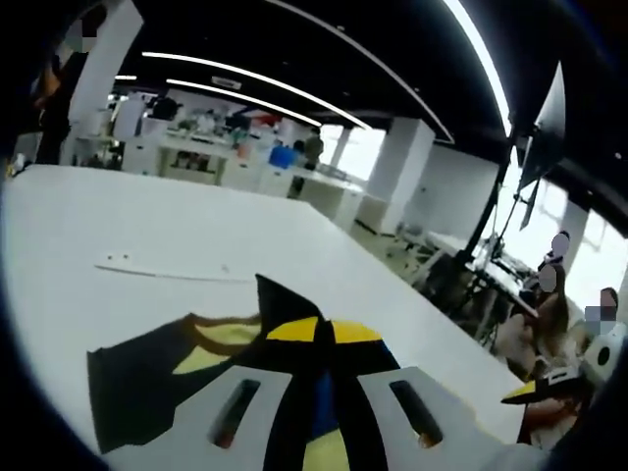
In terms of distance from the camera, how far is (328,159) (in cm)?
593.6

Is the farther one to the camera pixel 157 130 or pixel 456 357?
pixel 157 130

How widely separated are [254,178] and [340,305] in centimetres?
203.7

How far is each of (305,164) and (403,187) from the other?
6.928ft

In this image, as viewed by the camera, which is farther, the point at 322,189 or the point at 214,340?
the point at 322,189

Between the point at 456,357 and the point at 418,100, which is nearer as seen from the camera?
the point at 456,357

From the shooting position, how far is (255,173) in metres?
2.11

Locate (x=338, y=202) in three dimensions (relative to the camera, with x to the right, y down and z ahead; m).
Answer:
(0.218, -0.407, 2.982)

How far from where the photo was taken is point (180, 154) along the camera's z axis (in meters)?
3.56

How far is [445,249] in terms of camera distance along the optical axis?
172.0 cm

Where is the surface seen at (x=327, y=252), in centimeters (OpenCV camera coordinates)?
(1.2, 6.1, 58.4)

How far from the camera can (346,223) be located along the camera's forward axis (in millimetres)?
3224

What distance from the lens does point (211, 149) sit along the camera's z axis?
2083 millimetres

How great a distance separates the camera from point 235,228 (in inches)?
20.26

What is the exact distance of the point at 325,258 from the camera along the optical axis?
0.54 m

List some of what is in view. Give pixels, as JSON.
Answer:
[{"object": "dark fabric", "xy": [157, 378]}]

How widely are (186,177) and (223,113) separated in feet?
9.56

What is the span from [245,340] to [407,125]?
4.77 metres
